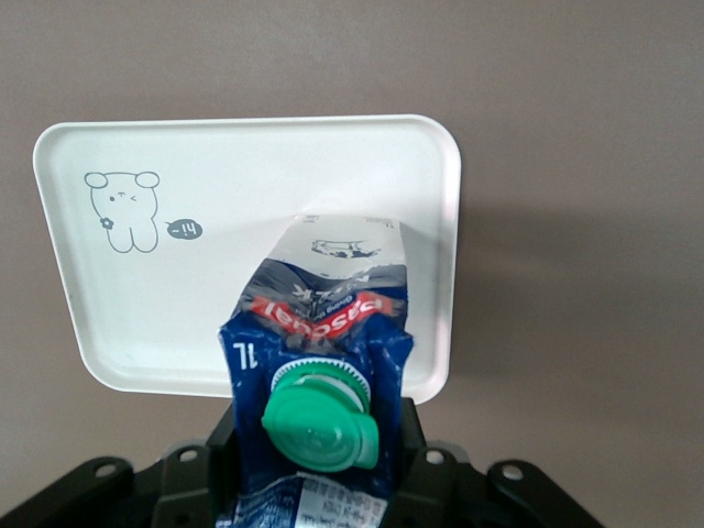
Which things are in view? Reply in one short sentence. A blue and white carton with a green cap, a white tray with a bear-like drawing, and a black gripper are in view.
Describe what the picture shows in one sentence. A black gripper holds a blue and white carton with a green cap over a white tray lying on a plain brownish-grey surface.
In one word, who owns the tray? Unknown
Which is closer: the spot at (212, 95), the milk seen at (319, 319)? The milk seen at (319, 319).
